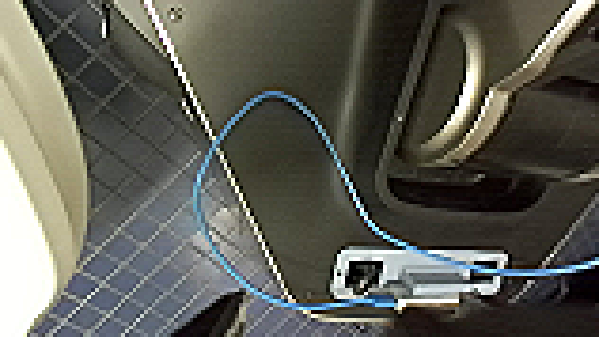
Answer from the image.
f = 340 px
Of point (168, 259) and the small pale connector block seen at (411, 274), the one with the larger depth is point (168, 259).
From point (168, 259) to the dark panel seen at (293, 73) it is fifty-one centimetres.
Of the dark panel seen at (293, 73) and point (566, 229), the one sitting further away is point (566, 229).
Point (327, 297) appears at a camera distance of thirty-three centimetres.
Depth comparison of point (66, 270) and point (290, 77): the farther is point (290, 77).
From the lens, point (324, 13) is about twenty-seven centimetres away.
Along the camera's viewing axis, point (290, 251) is thirty-one centimetres out.
